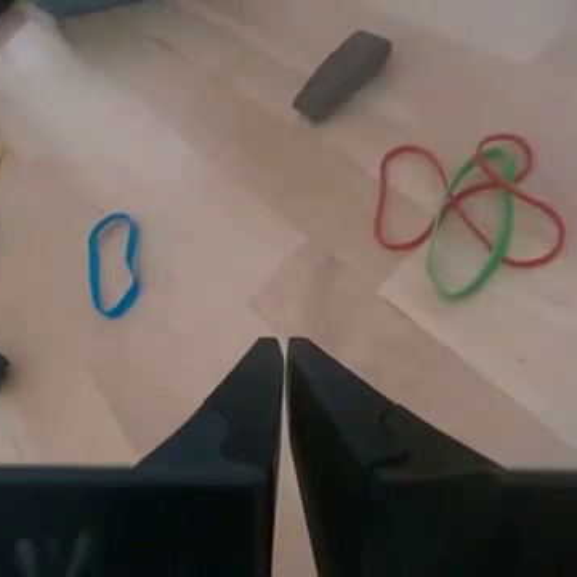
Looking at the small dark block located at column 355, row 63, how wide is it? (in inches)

I'd say 1.0 in.

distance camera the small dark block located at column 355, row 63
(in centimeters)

The camera is 29.2 cm from the small dark block located at column 355, row 63.

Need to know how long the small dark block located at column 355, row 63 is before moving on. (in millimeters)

Probably 60 mm.

